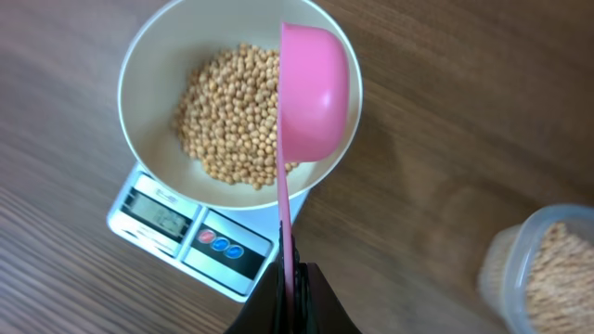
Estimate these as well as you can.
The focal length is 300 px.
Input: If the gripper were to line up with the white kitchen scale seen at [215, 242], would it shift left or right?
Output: From what I can see, left.
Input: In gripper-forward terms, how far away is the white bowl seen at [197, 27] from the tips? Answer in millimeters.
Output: The white bowl seen at [197, 27]: 191 mm.
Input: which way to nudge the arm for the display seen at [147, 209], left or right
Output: Hmm, left.
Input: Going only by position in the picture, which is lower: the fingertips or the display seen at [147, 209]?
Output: In the picture, the fingertips appear lower than the display seen at [147, 209].
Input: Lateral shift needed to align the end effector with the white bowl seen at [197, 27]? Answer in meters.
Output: Estimate: 0.079 m to the left.
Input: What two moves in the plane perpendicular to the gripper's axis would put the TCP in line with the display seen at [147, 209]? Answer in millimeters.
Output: The sideways and vertical offset from the gripper's axis to the display seen at [147, 209] is 135 mm to the left and 78 mm down.
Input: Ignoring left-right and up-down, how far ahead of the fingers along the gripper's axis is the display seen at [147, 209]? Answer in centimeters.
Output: 16.0 cm forward.
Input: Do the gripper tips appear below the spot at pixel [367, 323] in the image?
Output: No.
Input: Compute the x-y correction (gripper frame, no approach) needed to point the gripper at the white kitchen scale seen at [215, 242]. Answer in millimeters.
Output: Move 71 mm to the left and 102 mm down.
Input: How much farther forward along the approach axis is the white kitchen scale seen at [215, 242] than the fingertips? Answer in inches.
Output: Something like 5.7 in.
